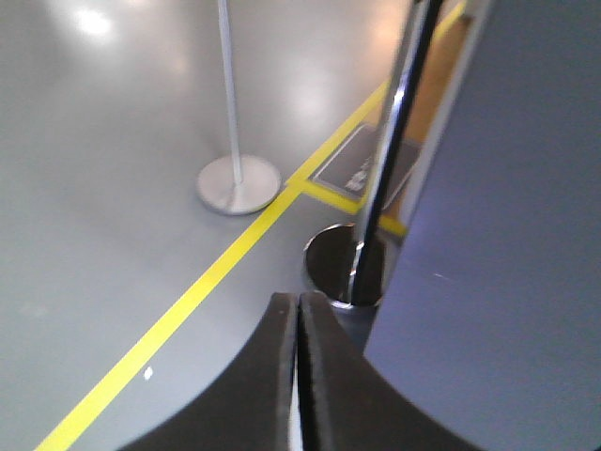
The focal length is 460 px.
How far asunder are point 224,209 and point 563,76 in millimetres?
1153

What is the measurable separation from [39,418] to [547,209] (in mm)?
1060

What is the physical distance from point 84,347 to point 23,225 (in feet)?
1.614

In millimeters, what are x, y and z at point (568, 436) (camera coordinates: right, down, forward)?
(398, 335, 691)

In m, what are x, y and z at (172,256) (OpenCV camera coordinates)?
(-0.369, 0.131, 1.341)

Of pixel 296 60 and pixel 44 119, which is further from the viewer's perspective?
pixel 296 60

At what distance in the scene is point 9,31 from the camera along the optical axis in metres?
2.254

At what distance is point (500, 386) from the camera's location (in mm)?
699

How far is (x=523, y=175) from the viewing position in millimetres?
482

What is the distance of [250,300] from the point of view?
125.5 centimetres

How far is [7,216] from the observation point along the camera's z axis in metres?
1.409

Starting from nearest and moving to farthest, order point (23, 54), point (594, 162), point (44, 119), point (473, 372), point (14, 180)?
point (594, 162) < point (473, 372) < point (14, 180) < point (44, 119) < point (23, 54)

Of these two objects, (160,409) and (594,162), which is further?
(160,409)

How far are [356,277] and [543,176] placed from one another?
84.3 cm

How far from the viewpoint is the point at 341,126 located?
187.2cm

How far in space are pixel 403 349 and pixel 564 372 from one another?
0.235 metres

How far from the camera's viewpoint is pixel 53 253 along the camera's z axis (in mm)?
1322

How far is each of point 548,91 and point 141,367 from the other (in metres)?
1.017

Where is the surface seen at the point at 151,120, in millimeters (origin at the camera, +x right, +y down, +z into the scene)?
(-578, -352, 1813)

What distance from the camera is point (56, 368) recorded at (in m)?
1.080

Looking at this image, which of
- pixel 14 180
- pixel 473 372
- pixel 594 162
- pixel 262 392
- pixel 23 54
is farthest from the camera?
pixel 23 54

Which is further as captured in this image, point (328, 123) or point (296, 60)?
point (296, 60)

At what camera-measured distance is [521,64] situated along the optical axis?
420 mm
